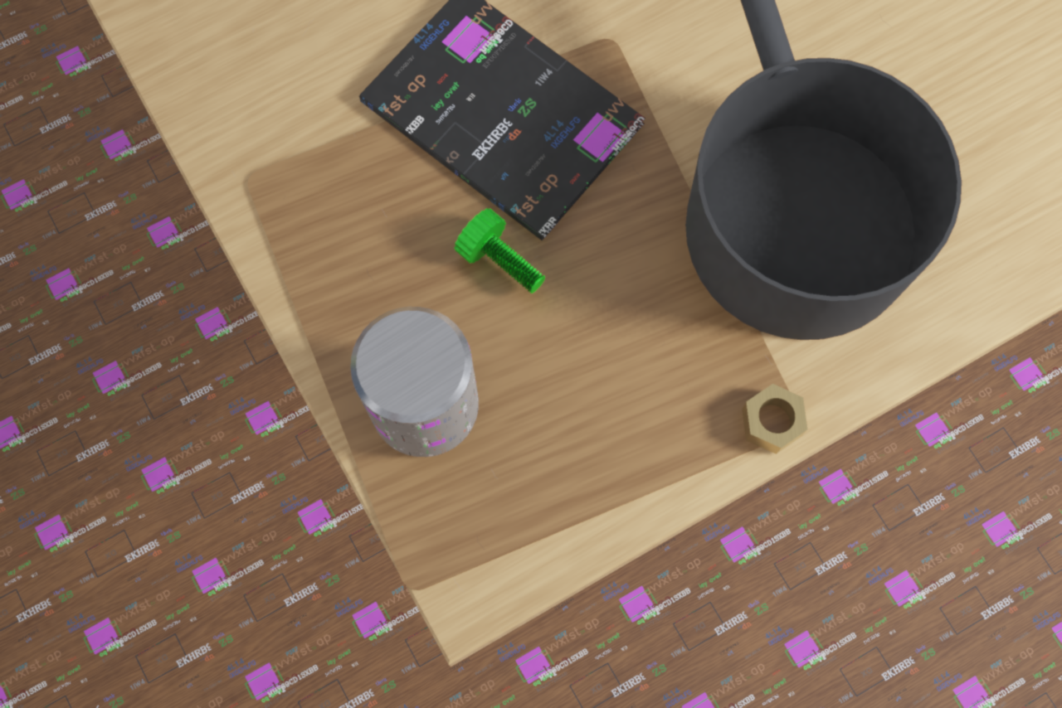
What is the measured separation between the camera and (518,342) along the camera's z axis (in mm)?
923

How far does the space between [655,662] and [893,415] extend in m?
0.455

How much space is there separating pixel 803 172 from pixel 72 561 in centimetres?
116.1

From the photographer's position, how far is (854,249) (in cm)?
93.7

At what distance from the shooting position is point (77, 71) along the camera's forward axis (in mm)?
1901

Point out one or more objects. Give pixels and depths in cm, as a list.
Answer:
- pot (818,191): 94.9 cm
- bolt (490,244): 91.6 cm

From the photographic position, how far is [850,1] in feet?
3.277

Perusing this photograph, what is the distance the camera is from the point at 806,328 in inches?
35.23

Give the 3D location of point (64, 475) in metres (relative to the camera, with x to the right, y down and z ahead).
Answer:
(-0.612, 0.159, 1.739)

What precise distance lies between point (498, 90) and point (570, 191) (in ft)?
0.312

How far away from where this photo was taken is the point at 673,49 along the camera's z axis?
3.242ft

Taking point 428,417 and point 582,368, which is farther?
point 582,368

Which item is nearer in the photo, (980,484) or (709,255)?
(709,255)

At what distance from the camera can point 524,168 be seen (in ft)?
3.111

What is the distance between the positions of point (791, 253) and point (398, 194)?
283 millimetres

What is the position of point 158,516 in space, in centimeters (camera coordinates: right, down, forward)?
(-48.5, 21.2, 172.3)

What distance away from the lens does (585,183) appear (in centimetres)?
94.5

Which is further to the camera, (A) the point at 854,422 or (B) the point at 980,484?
(B) the point at 980,484
